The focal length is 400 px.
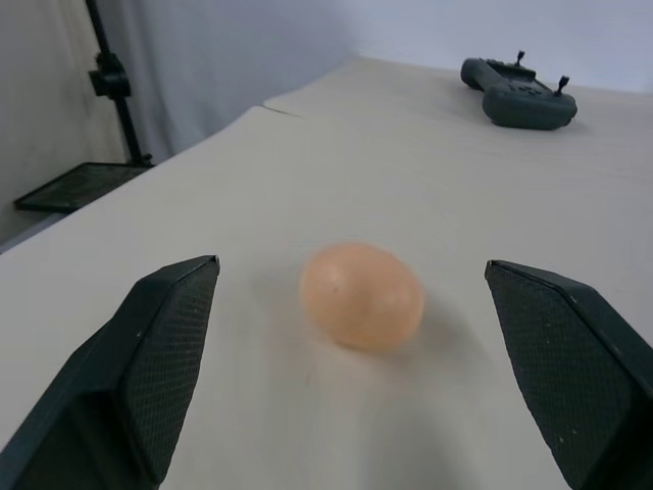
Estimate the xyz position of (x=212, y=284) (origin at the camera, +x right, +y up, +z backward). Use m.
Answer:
(-0.028, -0.009, -0.099)

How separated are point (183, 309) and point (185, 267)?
0.012 m

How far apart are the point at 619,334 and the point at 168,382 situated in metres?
0.076

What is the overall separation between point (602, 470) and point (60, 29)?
1.048 meters

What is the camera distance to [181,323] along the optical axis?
76mm

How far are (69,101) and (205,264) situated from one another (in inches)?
36.89

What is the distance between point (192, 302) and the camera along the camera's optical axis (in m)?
0.083

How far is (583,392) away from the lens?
66 millimetres

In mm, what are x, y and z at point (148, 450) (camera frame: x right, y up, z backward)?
(-28, -32, -63)

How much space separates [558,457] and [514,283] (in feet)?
0.116

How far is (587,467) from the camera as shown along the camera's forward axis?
0.065m

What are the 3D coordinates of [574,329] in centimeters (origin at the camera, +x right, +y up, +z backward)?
(4.3, -1.4, -6.9)

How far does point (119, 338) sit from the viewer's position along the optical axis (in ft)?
0.205

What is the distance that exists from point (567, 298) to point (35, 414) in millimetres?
88

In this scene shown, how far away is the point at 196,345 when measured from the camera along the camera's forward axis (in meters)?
0.085

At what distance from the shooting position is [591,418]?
64 mm

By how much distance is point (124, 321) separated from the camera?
0.215ft

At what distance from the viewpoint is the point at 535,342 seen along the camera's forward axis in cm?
8.0

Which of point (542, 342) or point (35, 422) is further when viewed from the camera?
point (542, 342)
